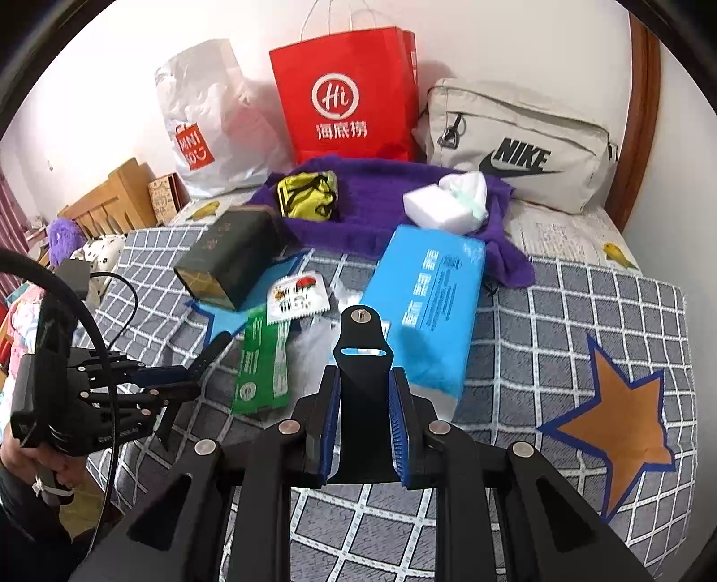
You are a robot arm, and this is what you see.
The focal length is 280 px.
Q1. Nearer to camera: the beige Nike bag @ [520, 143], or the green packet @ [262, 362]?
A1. The green packet.

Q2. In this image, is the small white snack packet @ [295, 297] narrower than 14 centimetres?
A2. Yes.

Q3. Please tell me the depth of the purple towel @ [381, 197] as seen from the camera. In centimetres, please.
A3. Approx. 40.2 centimetres.

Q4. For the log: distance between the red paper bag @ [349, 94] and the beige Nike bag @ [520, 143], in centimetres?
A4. Approx. 28.0 centimetres.

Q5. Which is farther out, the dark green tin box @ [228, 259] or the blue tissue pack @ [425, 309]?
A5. The dark green tin box.

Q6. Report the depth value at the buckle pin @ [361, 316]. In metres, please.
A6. Approx. 0.140 metres.

